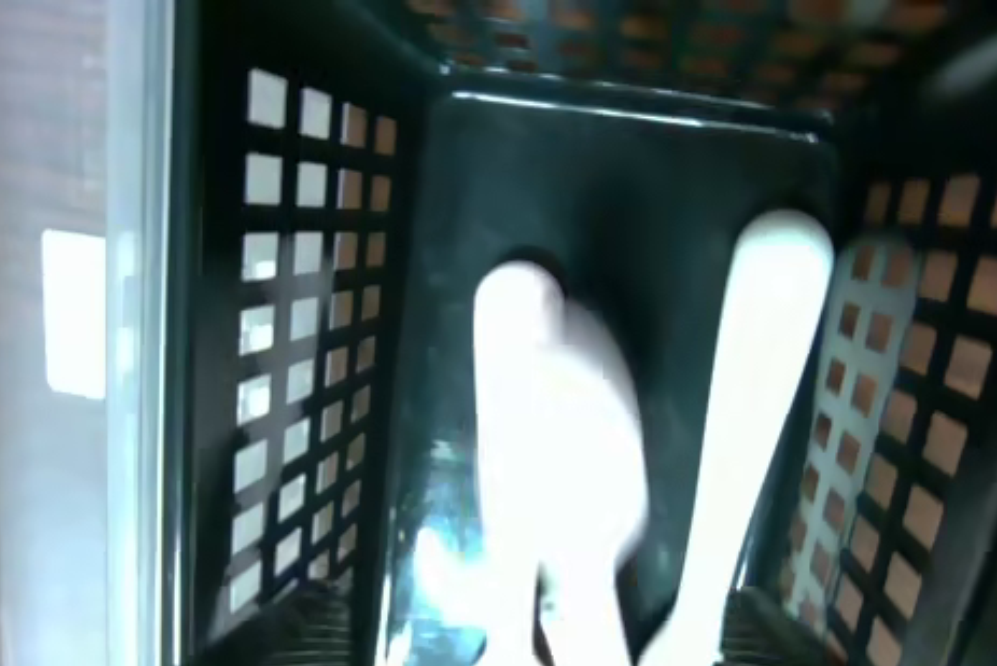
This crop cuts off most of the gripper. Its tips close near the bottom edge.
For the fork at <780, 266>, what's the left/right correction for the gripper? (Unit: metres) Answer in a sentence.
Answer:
With respect to the gripper tips, the lateral displacement of the fork at <780, 266> is 0.054 metres to the right.
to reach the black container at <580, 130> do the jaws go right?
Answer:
Yes.
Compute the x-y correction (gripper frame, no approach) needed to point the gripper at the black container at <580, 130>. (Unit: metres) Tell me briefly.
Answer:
Go 0.012 metres to the right and 0.057 metres up.
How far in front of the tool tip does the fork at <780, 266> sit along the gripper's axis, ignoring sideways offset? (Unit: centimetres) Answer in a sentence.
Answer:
Projected onto the approach axis, the distance from the fingertips to the fork at <780, 266> comes to 7.6 centimetres.
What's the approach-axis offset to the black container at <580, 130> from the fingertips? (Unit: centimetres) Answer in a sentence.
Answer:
The remaining forward travel before the fingers are even with the black container at <580, 130> is 10.2 centimetres.
